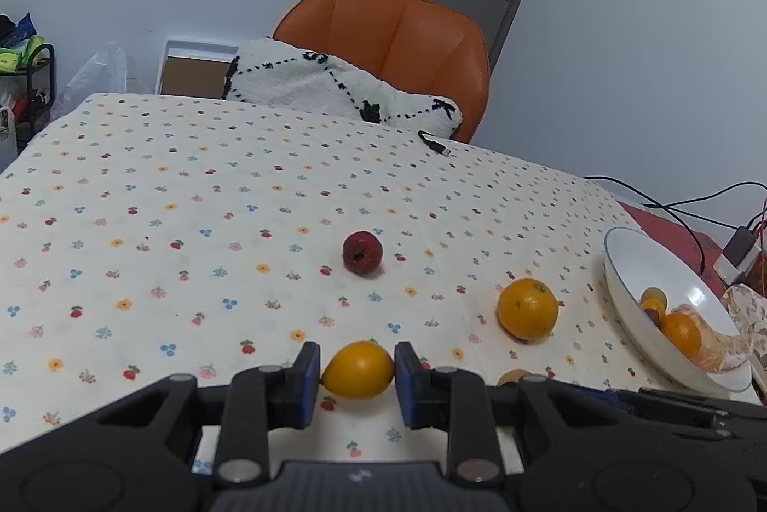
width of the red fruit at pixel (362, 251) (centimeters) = 2.4
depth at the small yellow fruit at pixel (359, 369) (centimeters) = 15.1
